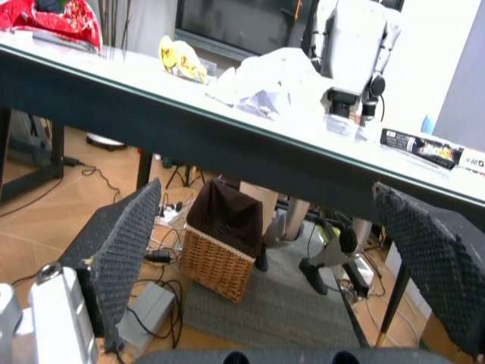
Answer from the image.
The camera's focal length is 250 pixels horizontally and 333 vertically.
### In the real world, how long is the brown wicker basket?
29cm

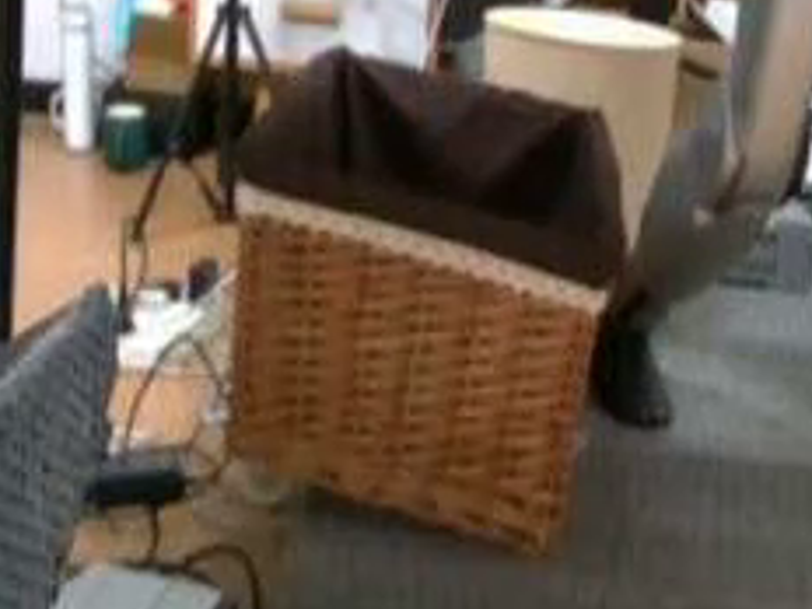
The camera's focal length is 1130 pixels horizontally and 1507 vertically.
### In the real world, how long is the wicker basket?
29cm

